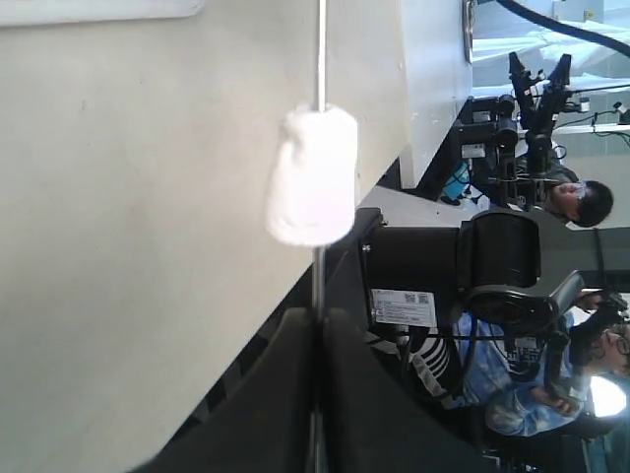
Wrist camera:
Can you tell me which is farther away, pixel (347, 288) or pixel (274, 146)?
Pixel (347, 288).
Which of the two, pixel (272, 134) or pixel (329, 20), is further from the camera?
Pixel (329, 20).
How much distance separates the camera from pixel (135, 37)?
231 mm.
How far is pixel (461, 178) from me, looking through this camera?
1567 mm.
